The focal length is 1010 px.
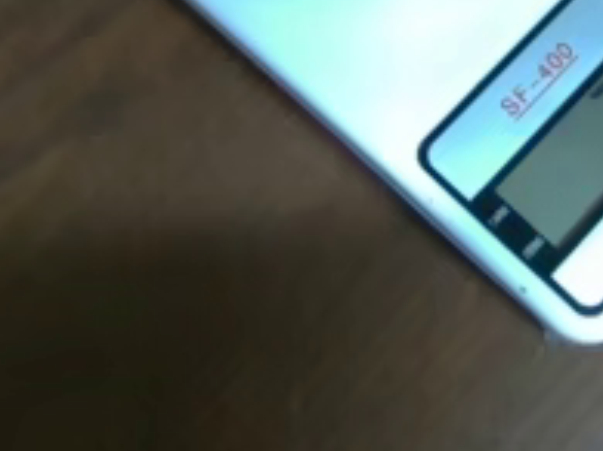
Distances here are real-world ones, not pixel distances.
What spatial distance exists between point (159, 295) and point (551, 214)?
0.308ft

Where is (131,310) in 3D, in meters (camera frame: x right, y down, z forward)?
(-0.038, 0.020, 0.246)

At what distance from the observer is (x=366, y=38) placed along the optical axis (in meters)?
0.232

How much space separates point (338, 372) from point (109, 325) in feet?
0.179

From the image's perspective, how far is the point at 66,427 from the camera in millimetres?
242

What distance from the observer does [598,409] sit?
0.737 ft

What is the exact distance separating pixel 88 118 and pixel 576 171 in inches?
4.76

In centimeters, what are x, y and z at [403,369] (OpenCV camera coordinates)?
(2.4, 3.3, 23.4)

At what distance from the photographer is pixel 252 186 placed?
0.250 metres

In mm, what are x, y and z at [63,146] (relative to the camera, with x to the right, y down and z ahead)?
(-56, -19, 259)

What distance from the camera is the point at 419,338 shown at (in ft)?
0.771

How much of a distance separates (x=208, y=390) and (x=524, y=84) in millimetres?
101

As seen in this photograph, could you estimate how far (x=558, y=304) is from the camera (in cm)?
21.6

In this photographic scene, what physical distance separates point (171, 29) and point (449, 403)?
0.384ft

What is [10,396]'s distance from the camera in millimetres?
246

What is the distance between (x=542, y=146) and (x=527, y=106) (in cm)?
1.0

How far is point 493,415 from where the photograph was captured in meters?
0.228

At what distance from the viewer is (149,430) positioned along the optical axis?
0.239 metres
